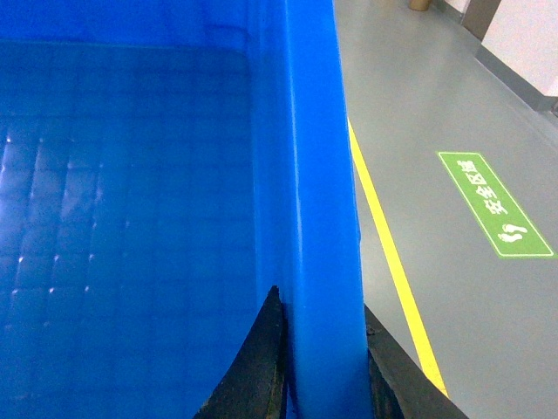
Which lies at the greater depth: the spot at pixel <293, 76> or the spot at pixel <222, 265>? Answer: spot at pixel <222, 265>
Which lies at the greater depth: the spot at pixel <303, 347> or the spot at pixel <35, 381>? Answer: spot at pixel <35, 381>
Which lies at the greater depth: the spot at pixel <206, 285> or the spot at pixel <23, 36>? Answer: spot at pixel <23, 36>
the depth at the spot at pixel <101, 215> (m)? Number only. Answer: 0.233
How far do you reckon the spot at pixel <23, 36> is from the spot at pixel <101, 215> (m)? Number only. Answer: 0.158
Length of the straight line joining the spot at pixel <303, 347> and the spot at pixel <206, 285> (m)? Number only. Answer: 0.164
